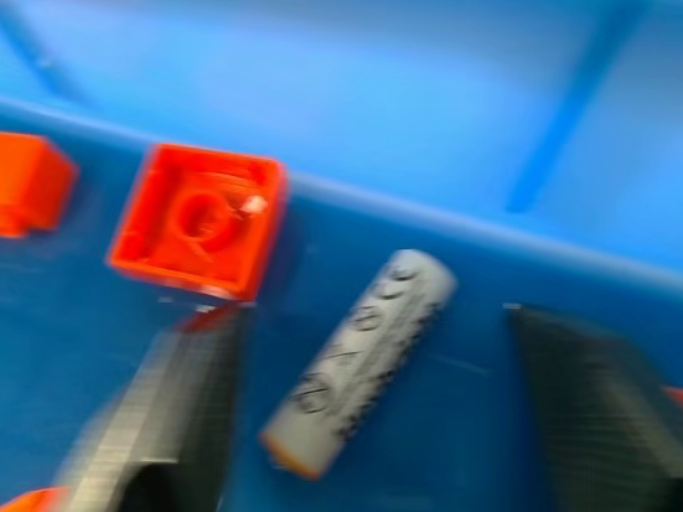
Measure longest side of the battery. 2.0 in
